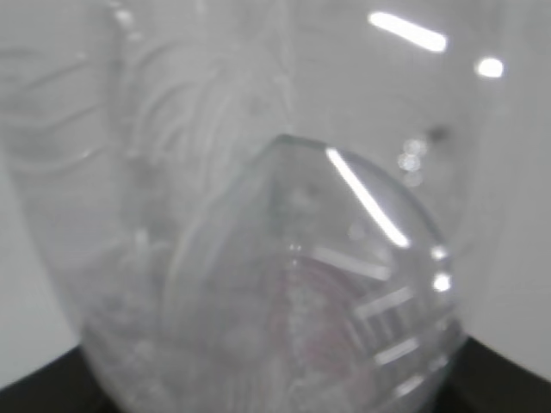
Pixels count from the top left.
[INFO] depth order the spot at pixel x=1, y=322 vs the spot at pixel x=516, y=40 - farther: the spot at pixel x=516, y=40
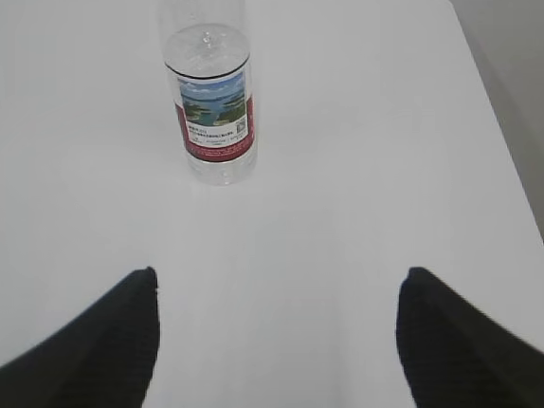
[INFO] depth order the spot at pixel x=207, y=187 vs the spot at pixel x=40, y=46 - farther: the spot at pixel x=40, y=46
